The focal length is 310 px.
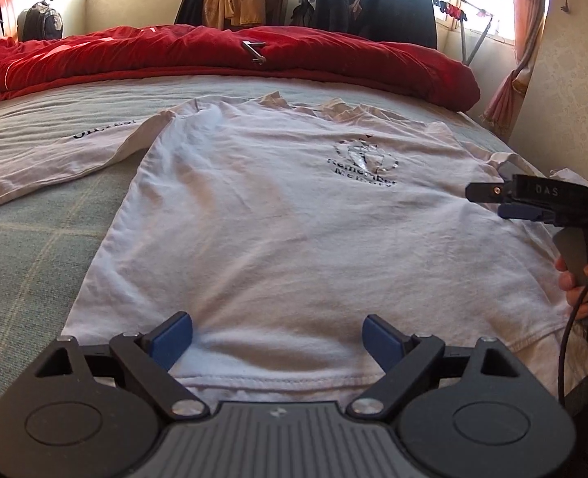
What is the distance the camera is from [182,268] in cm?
17.0

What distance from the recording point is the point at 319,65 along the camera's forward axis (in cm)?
74.0

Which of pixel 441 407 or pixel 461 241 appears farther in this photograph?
pixel 461 241

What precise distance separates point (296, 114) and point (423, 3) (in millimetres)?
1737

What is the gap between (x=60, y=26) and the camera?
41.50 inches

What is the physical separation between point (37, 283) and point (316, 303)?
0.566ft

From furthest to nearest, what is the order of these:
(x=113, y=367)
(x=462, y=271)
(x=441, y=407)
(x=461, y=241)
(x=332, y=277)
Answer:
(x=461, y=241), (x=462, y=271), (x=332, y=277), (x=113, y=367), (x=441, y=407)

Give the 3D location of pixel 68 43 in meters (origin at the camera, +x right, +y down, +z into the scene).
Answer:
(-0.707, -0.636, 0.621)

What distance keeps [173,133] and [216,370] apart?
0.26 m

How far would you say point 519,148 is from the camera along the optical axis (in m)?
1.52

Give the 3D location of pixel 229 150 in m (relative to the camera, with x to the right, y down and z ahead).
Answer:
(-0.065, -0.092, 0.301)

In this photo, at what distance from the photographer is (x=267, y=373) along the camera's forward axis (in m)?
0.13

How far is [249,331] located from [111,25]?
2.73m

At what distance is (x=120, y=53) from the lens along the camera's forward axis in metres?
0.61

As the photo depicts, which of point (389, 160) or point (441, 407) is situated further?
point (389, 160)

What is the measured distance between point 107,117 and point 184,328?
41.9 cm

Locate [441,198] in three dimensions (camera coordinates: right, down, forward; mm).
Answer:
(154, -43, 292)

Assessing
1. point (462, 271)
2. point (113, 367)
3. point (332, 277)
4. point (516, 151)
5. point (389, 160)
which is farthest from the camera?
point (516, 151)

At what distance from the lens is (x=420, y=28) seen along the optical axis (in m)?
1.43

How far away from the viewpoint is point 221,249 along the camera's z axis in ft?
0.61

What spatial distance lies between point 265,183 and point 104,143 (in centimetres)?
20.7

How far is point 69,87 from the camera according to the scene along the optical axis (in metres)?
0.57

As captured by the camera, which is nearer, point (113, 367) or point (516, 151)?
point (113, 367)
